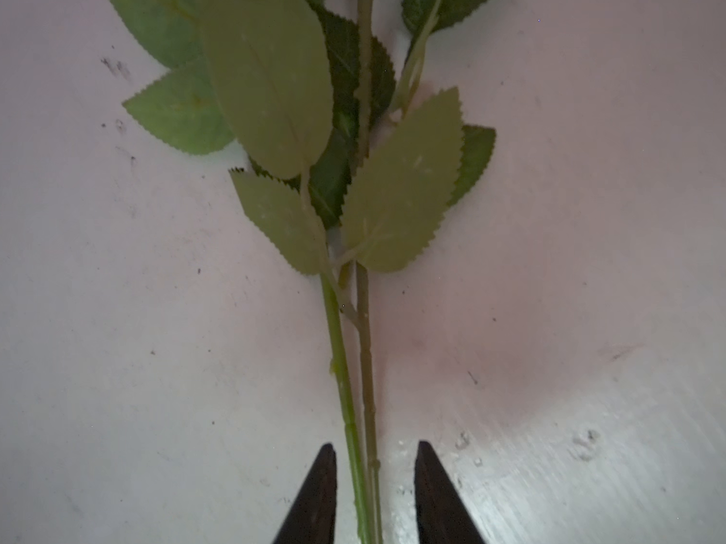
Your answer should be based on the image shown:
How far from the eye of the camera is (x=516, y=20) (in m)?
0.108

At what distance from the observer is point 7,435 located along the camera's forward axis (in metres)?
0.171

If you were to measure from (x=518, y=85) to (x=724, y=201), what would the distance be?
0.230 ft

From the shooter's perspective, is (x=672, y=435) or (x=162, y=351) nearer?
(x=672, y=435)

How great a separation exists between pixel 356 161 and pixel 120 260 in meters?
0.120

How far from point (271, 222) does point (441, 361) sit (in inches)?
3.14

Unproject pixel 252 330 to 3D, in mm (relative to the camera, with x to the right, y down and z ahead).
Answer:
(-46, 23, 135)

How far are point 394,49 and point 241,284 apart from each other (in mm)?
103

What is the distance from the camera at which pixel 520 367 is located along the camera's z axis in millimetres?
110

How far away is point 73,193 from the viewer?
0.157 meters

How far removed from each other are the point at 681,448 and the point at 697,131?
0.301 ft

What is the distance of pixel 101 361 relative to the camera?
0.155 meters

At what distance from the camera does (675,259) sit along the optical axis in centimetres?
9.8

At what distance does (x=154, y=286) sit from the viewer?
0.146 m

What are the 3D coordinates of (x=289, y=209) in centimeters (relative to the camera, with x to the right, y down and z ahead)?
(-2.5, -2.0, 11.4)

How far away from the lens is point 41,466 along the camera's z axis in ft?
0.542

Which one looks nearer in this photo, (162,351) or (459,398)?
(459,398)

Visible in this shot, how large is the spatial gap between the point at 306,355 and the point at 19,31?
20.8 cm

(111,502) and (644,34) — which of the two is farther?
(111,502)

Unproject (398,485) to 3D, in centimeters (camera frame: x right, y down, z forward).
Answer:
(1.3, 7.5, 12.0)

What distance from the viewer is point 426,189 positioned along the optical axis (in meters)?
0.100
